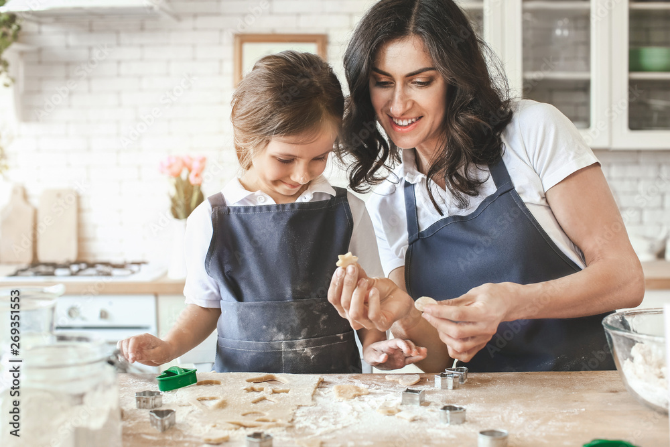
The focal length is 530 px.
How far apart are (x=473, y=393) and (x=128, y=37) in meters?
2.69

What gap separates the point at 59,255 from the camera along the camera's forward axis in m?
2.87

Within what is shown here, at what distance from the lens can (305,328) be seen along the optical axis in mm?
1292

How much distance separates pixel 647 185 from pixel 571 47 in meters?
0.88

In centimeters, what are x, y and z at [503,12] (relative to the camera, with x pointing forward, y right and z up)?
(262, 83, 104)

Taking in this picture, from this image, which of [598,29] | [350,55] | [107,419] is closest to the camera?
[107,419]

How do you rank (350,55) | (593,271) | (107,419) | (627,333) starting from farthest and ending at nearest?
(350,55)
(593,271)
(627,333)
(107,419)

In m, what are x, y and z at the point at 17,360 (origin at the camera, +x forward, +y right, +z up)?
(0.67, -0.40, -0.17)

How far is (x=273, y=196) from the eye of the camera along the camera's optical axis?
54.8 inches

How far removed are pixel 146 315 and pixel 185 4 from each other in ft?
5.48

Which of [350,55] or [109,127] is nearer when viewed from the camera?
[350,55]

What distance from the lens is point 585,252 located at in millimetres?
1215

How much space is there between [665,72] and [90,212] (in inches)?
122

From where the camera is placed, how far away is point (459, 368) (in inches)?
40.8

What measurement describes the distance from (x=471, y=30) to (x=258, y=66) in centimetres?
55

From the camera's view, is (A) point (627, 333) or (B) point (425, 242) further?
(B) point (425, 242)

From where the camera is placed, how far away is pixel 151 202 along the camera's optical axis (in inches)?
115

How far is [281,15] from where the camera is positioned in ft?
9.41

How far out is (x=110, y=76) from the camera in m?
2.90

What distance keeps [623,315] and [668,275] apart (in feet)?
5.25

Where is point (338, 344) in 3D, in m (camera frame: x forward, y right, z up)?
(1.32, 0.01, -0.30)

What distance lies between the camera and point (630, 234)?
9.07ft

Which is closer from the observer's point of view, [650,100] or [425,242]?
[425,242]
